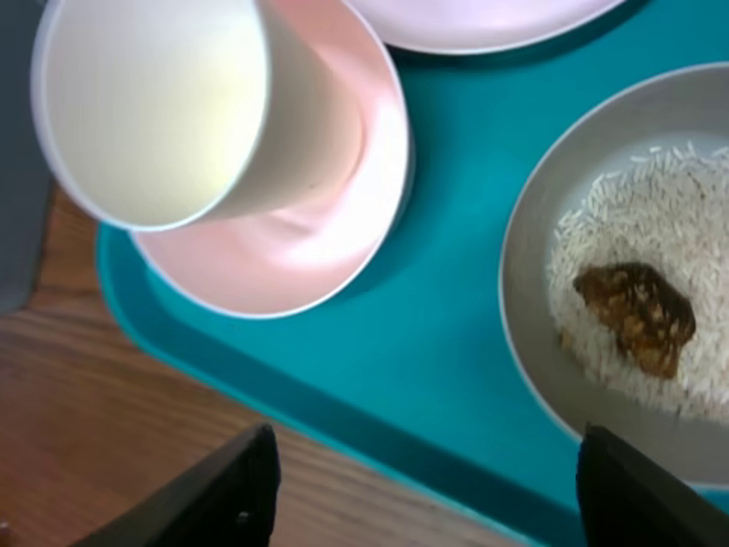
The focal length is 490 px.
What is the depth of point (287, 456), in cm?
24.0
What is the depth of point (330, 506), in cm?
23.7
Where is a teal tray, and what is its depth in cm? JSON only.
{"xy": [380, 371], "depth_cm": 21.9}
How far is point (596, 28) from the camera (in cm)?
18.0
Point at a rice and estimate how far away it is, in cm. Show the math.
Position in the image: (700, 215)
Edge pixels: (666, 410), (726, 147)
Span in pixels = sqrt((726 - 666)^2 + (410 - 147)^2) = 270 px
Real span ≈ 9.0 cm
Depth = focal length * real span / span in pixels = 490 * 9.0 / 270 = 16.3 cm
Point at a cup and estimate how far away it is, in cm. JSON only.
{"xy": [255, 142], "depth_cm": 12.3}
